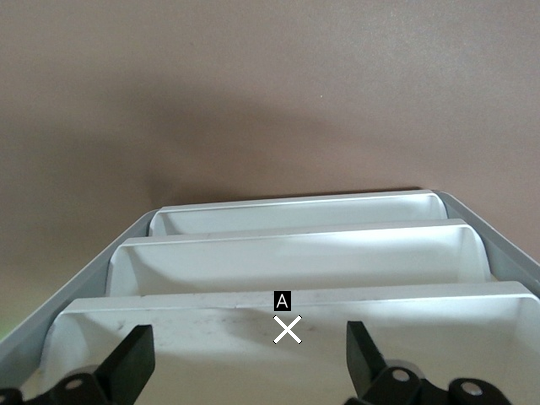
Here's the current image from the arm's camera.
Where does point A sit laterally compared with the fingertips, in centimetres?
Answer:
1.8 centimetres right
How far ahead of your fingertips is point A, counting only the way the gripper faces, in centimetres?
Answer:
~0.9 centimetres
